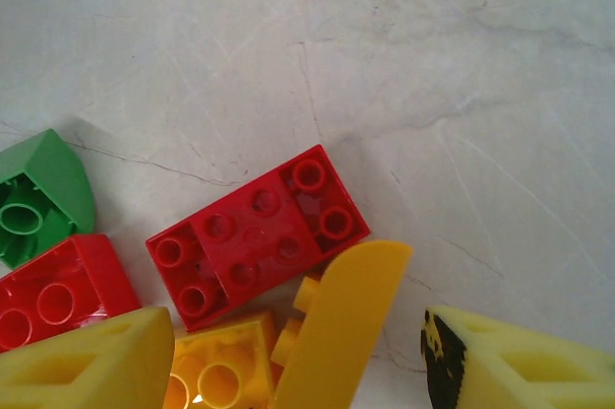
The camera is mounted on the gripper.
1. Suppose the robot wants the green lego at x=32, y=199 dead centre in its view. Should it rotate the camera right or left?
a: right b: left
b
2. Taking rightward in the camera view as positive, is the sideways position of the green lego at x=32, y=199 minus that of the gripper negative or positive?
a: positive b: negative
b
